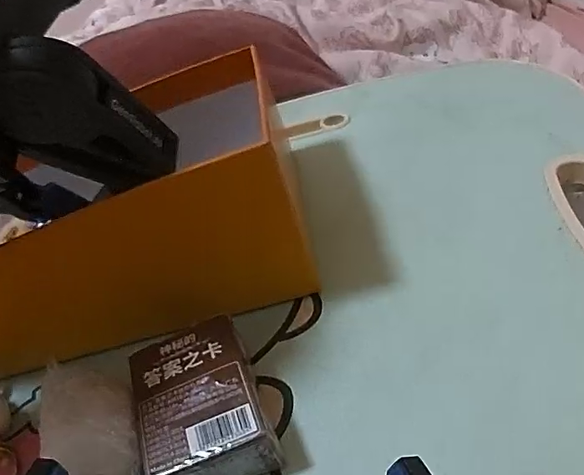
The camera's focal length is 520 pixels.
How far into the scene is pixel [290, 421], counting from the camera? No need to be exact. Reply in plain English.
Approximately 155 mm.

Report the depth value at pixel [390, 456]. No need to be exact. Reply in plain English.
Estimated at 136 mm.

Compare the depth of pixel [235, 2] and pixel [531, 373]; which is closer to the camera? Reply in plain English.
Pretty sure it's pixel [531, 373].

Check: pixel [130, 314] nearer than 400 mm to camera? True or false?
True

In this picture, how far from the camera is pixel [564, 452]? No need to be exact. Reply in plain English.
Roughly 120 mm from the viewpoint.

